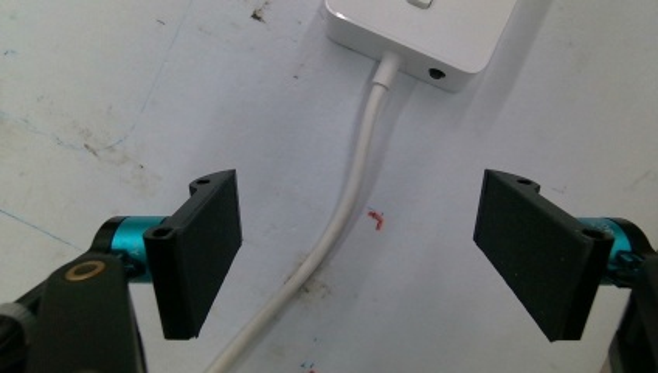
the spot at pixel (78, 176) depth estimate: 19.8 cm.
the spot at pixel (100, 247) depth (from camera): 7.7 cm.
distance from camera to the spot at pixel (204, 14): 19.9 cm.
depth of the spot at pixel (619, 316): 17.9 cm.
